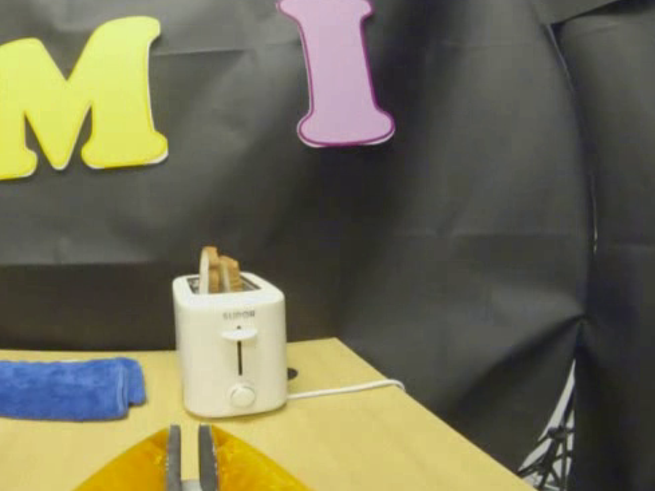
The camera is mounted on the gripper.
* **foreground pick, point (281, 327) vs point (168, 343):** point (281, 327)
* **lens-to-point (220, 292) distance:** 561 mm
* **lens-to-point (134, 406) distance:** 496 mm
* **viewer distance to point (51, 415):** 419 mm
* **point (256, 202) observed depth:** 712 mm
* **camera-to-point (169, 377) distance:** 606 mm
